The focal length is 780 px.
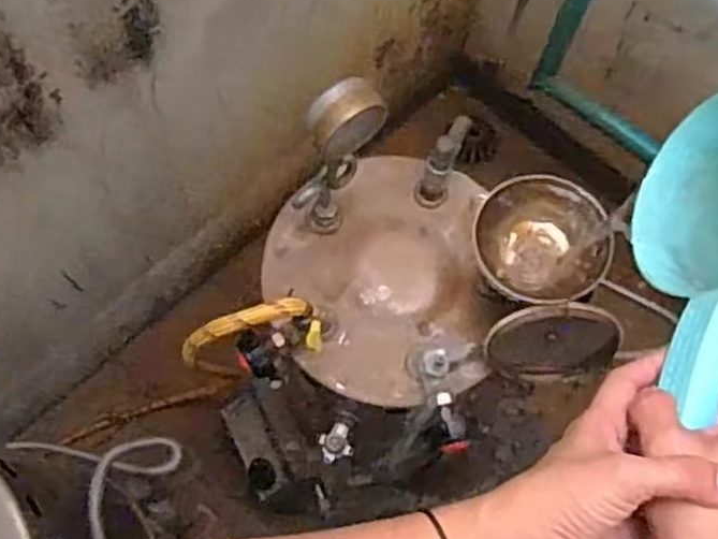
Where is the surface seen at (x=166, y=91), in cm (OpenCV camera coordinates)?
(-22.8, -20.9, 91.5)

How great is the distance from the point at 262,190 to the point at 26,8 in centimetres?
65.1

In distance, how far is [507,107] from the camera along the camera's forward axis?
155.7 centimetres

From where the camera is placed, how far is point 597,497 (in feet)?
1.19

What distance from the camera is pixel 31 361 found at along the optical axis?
3.663 feet

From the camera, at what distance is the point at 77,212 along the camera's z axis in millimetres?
974

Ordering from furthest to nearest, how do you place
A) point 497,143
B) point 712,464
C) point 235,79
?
point 497,143
point 235,79
point 712,464

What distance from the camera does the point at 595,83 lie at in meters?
1.29

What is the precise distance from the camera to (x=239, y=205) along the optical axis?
1296 mm

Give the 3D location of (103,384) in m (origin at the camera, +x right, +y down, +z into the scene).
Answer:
(-0.458, 0.207, 1.348)

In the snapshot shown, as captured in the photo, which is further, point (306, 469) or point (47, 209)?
point (306, 469)

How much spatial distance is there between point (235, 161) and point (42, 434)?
1.866 ft

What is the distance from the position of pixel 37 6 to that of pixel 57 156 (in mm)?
213

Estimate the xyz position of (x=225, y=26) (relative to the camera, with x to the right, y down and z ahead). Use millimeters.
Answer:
(-154, -276, 895)

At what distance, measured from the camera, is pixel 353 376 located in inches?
27.98

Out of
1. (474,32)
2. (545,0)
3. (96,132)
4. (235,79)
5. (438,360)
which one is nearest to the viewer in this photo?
(438,360)

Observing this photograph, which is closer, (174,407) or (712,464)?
(712,464)

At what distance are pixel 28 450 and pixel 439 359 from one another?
0.61m

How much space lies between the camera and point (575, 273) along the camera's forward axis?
64.8 cm

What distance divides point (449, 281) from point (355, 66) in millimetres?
615

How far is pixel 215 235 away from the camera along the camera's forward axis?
1.31m

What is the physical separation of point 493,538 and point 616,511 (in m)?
0.06

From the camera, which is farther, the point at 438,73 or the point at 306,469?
the point at 438,73
